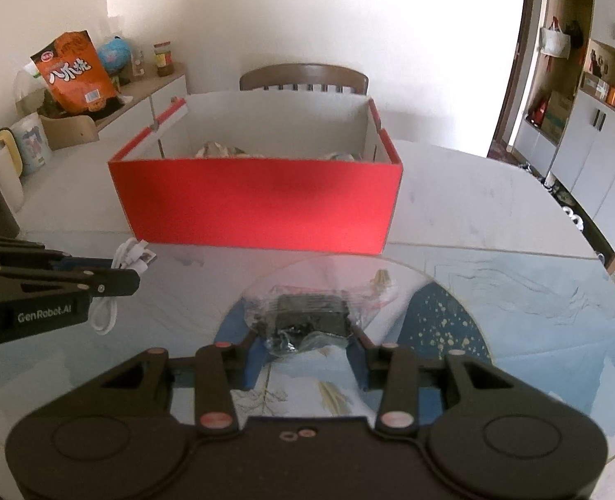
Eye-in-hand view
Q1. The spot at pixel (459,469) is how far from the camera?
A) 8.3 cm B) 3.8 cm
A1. B

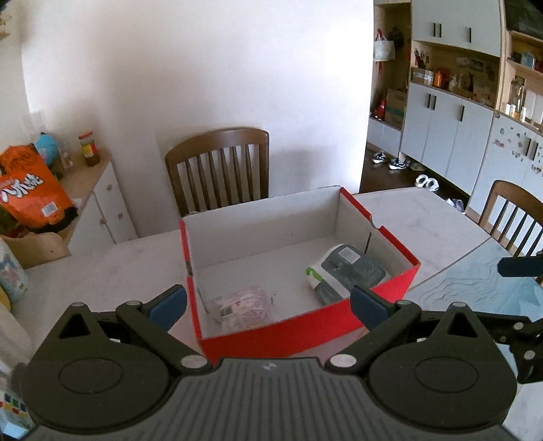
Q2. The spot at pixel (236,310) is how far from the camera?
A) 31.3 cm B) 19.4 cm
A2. A

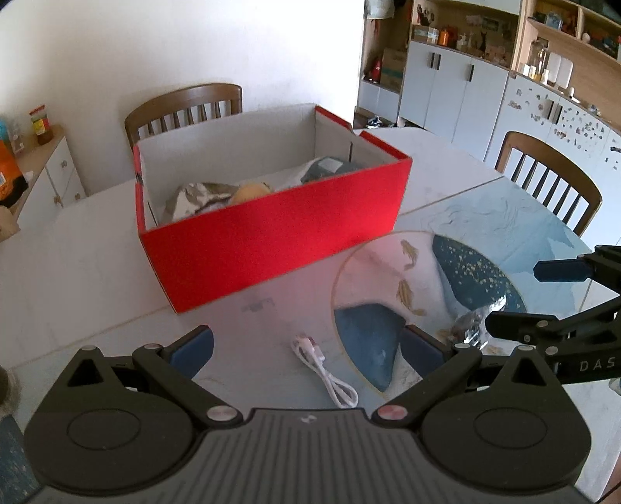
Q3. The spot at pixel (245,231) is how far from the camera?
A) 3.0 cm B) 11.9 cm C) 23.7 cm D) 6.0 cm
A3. C

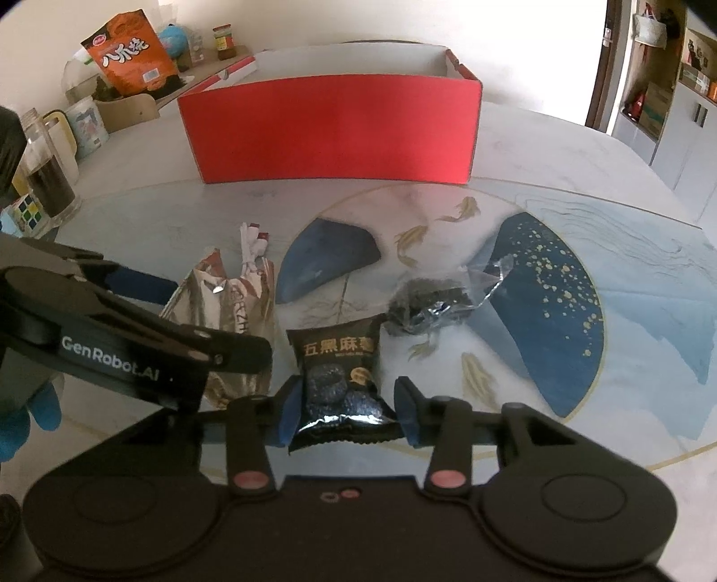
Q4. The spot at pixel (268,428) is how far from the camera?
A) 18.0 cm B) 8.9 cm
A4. B

